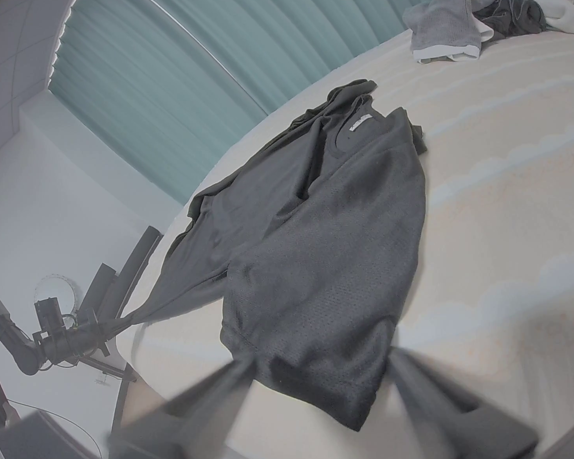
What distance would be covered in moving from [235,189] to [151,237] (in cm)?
227.1

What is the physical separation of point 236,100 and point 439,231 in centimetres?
184.4

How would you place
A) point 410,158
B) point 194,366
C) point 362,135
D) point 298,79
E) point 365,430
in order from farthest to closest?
point 298,79 → point 362,135 → point 194,366 → point 410,158 → point 365,430

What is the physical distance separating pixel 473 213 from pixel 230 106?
6.211 ft

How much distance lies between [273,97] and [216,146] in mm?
742

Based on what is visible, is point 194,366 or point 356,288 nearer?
point 356,288

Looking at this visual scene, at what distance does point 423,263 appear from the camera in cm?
8.4

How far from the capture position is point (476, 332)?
0.166 feet

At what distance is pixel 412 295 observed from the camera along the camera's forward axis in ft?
0.259

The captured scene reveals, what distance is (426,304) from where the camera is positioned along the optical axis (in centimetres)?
7.2

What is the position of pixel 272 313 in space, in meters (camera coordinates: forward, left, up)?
(0.144, 0.012, -0.062)

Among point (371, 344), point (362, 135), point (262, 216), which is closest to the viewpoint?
point (371, 344)

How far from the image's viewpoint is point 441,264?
0.254ft

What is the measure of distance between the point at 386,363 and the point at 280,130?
566 mm

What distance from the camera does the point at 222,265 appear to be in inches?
9.53

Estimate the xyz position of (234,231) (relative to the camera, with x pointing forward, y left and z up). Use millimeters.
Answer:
(277, 72, -2)

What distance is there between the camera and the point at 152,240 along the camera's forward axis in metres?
2.151

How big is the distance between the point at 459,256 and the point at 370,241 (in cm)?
4.9

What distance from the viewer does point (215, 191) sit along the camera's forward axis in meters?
0.524

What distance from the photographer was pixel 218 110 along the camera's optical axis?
161.1cm

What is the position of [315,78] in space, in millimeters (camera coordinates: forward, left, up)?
(1305, -175, 1113)

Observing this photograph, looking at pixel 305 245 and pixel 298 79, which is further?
pixel 298 79

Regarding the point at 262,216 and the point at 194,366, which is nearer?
the point at 194,366
